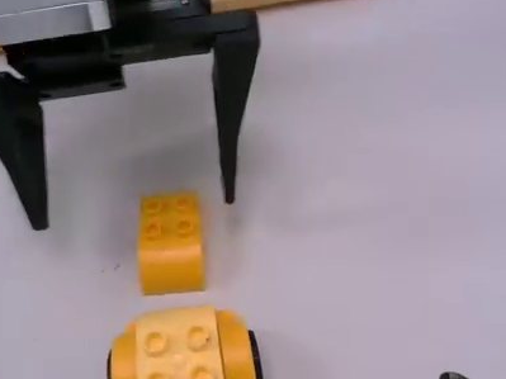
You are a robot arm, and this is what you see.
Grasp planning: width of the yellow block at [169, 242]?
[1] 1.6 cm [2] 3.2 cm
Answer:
2
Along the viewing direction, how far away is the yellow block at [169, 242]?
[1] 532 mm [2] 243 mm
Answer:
2
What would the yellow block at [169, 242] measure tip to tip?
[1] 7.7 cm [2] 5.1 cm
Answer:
2
